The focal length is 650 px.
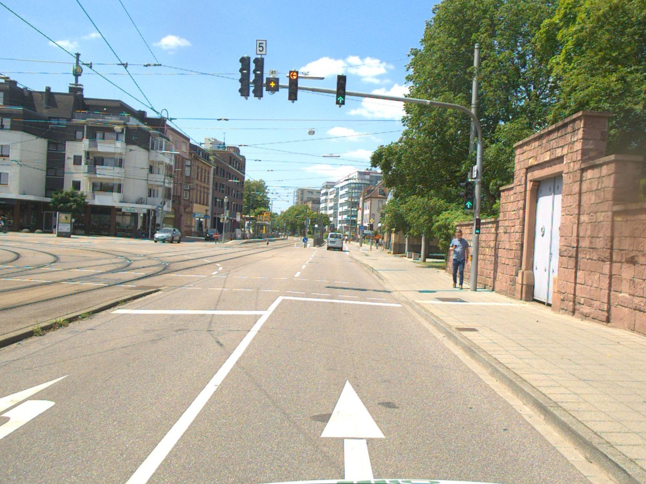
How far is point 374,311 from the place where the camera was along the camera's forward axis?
42.8 ft

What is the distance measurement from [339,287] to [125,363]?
11.4 m

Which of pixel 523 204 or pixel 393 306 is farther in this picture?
pixel 523 204

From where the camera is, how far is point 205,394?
6.17 meters

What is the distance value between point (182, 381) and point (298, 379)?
1155mm

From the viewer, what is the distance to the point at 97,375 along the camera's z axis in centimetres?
686

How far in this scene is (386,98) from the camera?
1914 cm

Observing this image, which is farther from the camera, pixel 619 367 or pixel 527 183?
pixel 527 183

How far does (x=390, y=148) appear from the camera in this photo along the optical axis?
3075 centimetres

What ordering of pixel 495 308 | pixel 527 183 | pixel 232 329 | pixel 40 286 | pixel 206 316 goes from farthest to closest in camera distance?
1. pixel 527 183
2. pixel 40 286
3. pixel 495 308
4. pixel 206 316
5. pixel 232 329

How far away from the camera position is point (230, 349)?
830cm

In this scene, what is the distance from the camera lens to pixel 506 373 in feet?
22.9

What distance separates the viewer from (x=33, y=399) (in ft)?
19.1

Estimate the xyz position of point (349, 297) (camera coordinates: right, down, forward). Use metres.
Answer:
(0.64, 1.29, 15.92)

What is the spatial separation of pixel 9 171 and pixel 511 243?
213ft

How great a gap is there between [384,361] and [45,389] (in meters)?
3.70

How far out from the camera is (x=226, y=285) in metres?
17.6

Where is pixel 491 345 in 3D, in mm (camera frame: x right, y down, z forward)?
(2206, 1294, 8475)

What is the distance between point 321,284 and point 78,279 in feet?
21.6

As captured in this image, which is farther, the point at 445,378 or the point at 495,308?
the point at 495,308

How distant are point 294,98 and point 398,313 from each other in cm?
823

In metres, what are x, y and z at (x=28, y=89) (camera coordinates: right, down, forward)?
(-33.56, -16.60, 76.10)

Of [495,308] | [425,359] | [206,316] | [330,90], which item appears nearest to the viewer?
[425,359]
